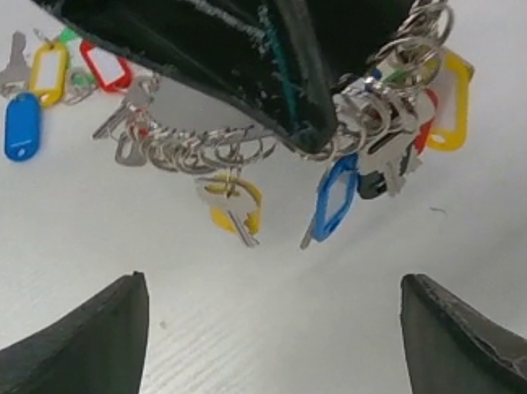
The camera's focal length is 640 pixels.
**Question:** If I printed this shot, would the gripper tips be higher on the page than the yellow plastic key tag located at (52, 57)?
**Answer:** no

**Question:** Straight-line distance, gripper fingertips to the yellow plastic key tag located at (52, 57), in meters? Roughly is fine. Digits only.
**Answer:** 0.32

